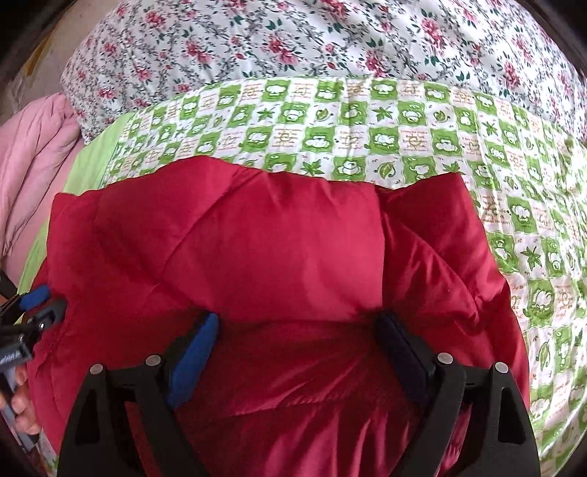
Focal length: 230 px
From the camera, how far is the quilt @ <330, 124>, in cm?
Looks like 25.6 cm.

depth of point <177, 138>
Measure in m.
I'd estimate 0.306 m.

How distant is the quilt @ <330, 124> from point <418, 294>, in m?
Somewhere around 0.243 m.

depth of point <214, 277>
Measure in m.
Its depth is about 0.102 m.

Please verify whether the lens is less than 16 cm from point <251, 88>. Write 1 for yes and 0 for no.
0

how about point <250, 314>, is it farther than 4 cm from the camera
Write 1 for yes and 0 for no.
1

